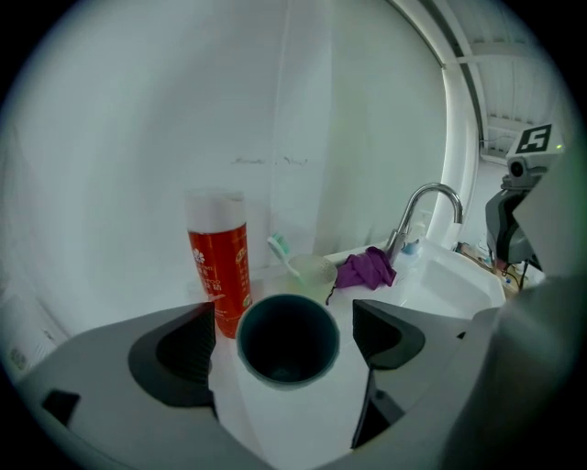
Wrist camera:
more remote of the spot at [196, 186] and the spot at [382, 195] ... spot at [382, 195]
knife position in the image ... not in the image
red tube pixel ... [219, 265]
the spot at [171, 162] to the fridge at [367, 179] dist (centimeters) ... not in frame
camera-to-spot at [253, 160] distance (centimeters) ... 19.4
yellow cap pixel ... no yellow cap in view
